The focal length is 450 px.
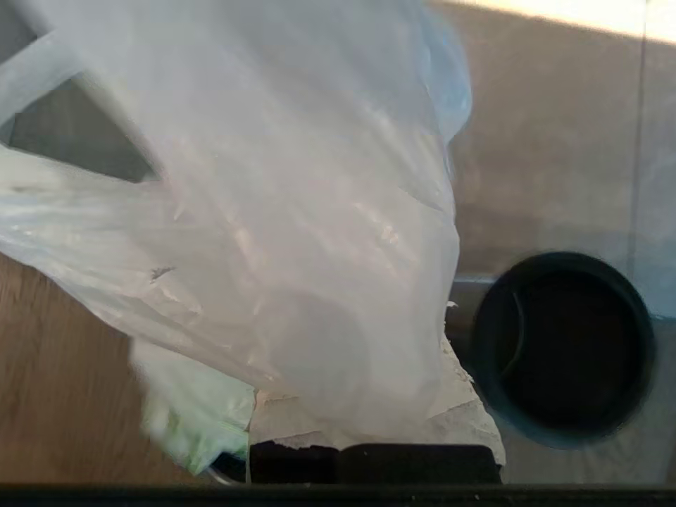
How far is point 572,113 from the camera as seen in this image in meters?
0.899

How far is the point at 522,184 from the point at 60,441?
910mm

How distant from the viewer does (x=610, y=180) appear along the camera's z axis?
2.919 feet

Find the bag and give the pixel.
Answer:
(280, 211)

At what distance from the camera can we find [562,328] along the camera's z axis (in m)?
0.571

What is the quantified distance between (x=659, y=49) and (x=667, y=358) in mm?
604

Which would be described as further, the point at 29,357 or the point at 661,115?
the point at 661,115

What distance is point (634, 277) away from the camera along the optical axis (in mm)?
865

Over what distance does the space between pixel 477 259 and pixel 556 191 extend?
0.204 m

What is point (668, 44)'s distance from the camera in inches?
37.46

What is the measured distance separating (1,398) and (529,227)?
0.949 m

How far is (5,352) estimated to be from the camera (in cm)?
70.9

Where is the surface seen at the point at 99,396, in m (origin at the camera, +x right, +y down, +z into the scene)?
(-0.392, 0.235, 0.719)

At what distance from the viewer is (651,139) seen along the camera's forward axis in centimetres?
91.5

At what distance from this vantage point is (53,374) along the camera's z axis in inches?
28.13

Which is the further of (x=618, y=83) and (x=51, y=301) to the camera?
(x=618, y=83)

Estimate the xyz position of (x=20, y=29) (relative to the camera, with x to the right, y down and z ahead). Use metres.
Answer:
(-0.570, -0.401, 0.777)
